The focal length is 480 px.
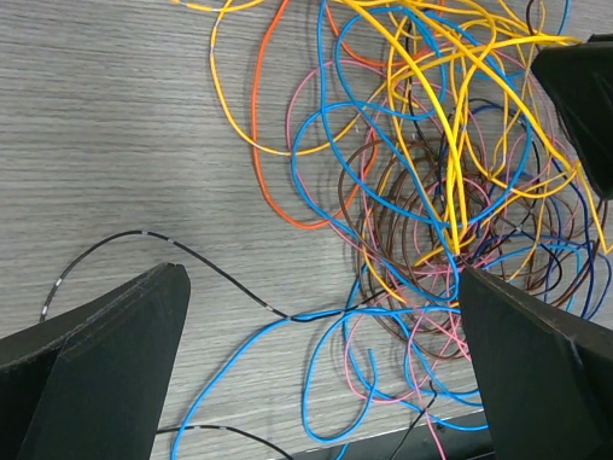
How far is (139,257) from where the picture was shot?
0.214 metres

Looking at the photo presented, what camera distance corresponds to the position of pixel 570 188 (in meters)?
0.302

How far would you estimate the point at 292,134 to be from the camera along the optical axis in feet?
0.758

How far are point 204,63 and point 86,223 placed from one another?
0.086 meters

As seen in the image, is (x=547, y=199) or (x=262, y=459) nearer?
(x=262, y=459)

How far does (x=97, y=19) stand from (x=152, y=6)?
0.075 ft

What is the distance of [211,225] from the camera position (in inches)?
8.79

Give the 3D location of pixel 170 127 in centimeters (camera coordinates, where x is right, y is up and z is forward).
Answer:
(-5.9, 4.5, 21.1)

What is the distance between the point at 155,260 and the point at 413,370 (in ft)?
0.517

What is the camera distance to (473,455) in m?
0.313

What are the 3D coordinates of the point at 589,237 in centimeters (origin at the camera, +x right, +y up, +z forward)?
(19.4, -0.5, 31.2)

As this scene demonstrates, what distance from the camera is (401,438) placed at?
28.5cm

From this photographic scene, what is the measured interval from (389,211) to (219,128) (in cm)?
9.9

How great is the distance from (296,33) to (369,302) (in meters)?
0.143

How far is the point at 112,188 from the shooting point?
0.206m

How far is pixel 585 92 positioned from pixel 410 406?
0.625 feet

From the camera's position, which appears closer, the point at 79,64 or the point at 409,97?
the point at 79,64

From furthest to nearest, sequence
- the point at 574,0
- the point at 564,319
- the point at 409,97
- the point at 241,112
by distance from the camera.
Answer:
the point at 574,0, the point at 409,97, the point at 241,112, the point at 564,319

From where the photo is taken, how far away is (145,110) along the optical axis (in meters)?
0.206

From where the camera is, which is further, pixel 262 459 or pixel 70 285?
pixel 262 459

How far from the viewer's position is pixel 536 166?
28.8 cm

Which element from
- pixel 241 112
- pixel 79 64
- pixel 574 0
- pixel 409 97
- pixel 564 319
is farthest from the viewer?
pixel 574 0

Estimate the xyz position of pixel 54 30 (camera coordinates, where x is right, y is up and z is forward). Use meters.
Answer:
(-0.100, 0.079, 0.191)
